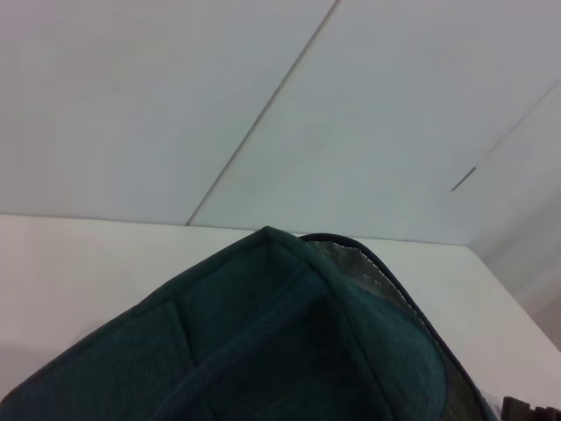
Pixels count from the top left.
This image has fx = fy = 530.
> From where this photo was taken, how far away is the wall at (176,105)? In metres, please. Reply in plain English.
Seen from the camera, the wall at (176,105) lies at a depth of 0.395 metres.
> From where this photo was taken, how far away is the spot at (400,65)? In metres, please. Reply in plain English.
Seen from the camera, the spot at (400,65) lies at a depth of 0.476 metres.
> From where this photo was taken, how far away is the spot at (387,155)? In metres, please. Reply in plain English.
Seen from the camera, the spot at (387,155) lies at a depth of 0.580 metres.
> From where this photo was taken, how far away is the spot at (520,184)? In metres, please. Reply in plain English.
Seen from the camera, the spot at (520,184) lies at a depth of 0.814 metres.
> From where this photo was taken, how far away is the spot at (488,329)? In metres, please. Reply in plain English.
Seen from the camera, the spot at (488,329) lies at a depth of 0.736 metres.
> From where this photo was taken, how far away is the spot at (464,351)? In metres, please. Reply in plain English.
Seen from the camera, the spot at (464,351) lies at a depth of 0.656 metres.
